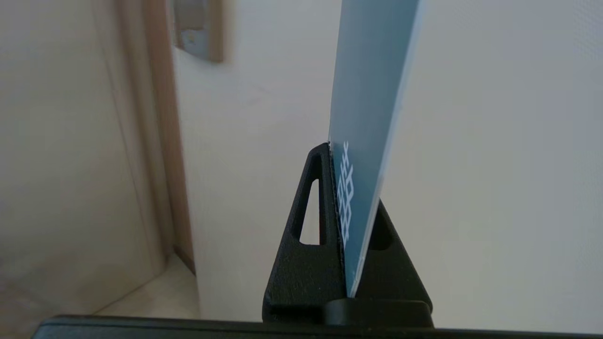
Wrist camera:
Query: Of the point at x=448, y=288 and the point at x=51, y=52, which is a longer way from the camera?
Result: The point at x=51, y=52
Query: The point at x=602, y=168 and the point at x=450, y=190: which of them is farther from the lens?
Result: The point at x=450, y=190
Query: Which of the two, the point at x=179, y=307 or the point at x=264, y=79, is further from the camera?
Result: The point at x=179, y=307
